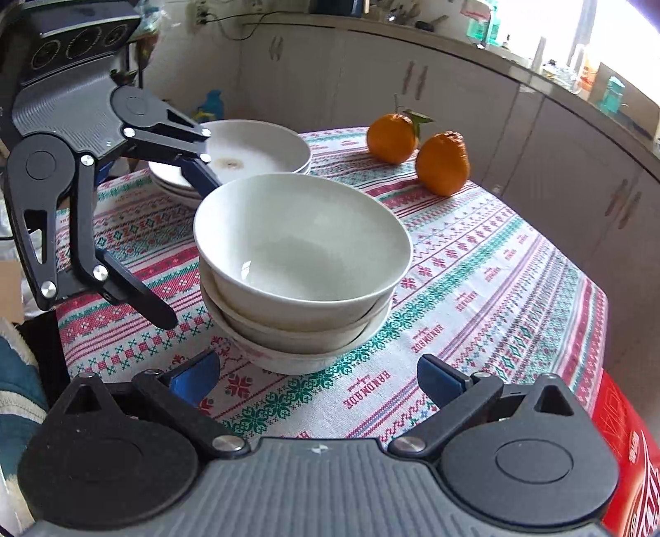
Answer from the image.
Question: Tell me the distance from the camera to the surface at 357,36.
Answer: Roughly 37.2 in.

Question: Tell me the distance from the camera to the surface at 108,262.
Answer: Roughly 4.6 in.

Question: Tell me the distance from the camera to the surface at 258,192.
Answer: Roughly 6.7 in.

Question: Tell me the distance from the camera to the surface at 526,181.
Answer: Roughly 31.1 in.

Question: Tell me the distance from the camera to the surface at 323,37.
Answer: Roughly 41.4 in.

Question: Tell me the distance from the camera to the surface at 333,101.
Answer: Roughly 47.8 in.

